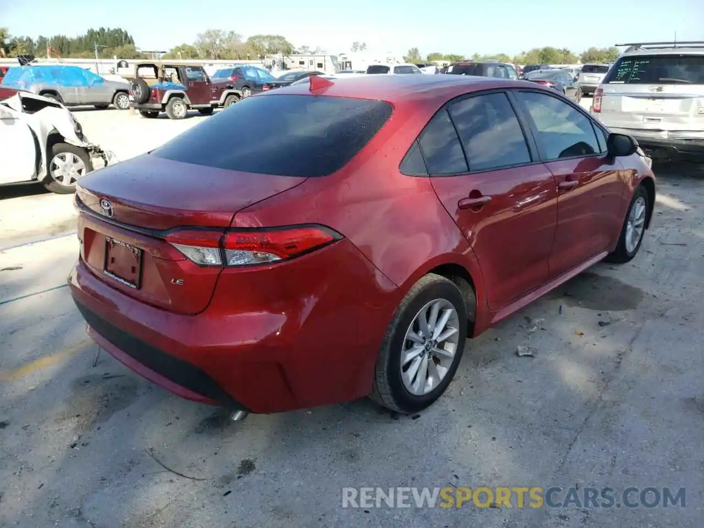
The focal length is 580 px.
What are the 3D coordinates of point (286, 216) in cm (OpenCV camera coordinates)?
(-26, -19, 226)

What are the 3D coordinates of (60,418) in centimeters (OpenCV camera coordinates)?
(-151, 80, 301)

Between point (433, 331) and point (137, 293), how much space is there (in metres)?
1.44

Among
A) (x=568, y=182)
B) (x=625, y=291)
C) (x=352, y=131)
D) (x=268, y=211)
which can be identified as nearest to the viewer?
(x=268, y=211)

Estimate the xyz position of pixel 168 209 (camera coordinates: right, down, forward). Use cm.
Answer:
(-73, -21, 229)

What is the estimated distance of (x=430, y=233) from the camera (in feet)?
8.95

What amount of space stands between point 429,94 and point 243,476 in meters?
2.10

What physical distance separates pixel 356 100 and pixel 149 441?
6.60 ft

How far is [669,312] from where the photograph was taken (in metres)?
4.22

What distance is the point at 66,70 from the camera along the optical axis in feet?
68.0

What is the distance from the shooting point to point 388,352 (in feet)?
8.78

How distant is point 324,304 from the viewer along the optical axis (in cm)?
235

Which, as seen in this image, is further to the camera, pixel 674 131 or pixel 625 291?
pixel 674 131

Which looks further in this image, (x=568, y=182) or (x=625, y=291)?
(x=625, y=291)

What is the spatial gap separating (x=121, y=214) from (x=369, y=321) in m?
1.16

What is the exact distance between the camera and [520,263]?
3.44 meters

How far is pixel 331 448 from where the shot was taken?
2.78 metres

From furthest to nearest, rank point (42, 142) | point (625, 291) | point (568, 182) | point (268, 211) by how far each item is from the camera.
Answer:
point (42, 142) → point (625, 291) → point (568, 182) → point (268, 211)

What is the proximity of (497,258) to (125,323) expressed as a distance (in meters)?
1.95

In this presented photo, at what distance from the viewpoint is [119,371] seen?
345 centimetres

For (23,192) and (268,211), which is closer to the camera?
(268,211)

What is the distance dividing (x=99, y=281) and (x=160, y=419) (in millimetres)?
787

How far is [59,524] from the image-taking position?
2314 millimetres
